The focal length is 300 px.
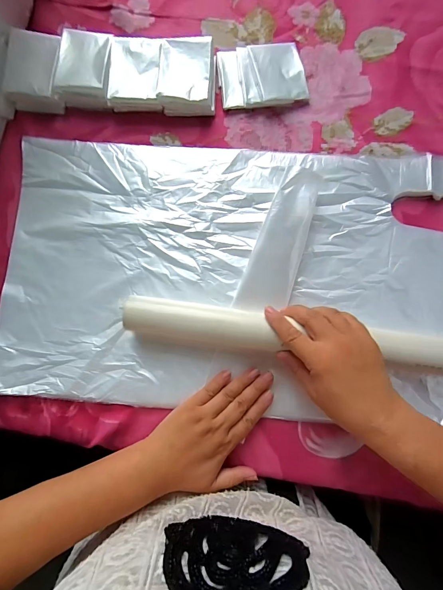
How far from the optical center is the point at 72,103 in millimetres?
387

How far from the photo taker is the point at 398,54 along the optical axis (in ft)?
1.267

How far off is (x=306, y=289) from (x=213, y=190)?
0.163 metres

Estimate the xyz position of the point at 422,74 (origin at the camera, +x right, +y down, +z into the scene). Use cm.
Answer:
(25.4, -27.8, 38.2)

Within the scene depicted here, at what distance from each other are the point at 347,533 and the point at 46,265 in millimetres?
427

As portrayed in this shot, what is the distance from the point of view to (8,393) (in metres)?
0.344

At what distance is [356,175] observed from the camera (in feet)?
1.187

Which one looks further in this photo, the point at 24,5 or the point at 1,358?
the point at 24,5

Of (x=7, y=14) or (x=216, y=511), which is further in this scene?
(x=7, y=14)

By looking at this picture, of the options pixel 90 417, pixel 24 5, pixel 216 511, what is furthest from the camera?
pixel 24 5

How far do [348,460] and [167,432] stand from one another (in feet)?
0.641

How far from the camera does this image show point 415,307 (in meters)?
0.344

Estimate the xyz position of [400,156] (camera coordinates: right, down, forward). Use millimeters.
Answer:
(216, -168, 366)

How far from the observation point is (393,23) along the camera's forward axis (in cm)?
39.6

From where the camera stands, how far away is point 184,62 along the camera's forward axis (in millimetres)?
367

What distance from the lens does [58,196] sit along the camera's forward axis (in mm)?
374

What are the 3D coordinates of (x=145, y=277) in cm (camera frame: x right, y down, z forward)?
(-9.0, -2.1, 35.9)

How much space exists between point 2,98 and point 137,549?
0.503m

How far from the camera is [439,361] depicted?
29.6 cm

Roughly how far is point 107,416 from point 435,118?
531mm

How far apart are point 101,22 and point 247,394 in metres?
0.519

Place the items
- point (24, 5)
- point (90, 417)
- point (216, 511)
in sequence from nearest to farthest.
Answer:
1. point (216, 511)
2. point (90, 417)
3. point (24, 5)

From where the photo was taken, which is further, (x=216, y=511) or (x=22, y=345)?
(x=22, y=345)
